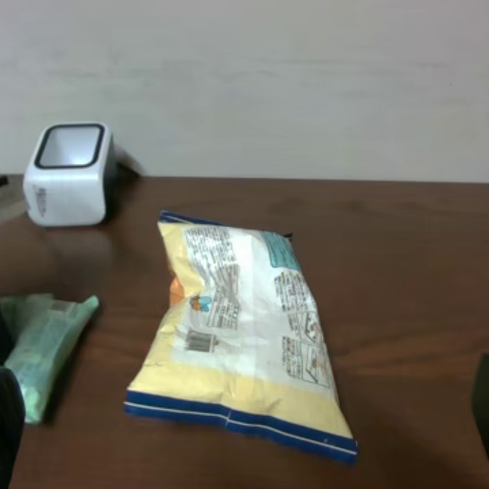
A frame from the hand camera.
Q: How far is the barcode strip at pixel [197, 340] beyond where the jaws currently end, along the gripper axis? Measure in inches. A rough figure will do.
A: 6 inches
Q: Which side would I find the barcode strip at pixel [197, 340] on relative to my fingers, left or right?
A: left
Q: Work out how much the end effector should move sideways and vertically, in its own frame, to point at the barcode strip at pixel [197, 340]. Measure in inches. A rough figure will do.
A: left by 1 inch; down by 4 inches
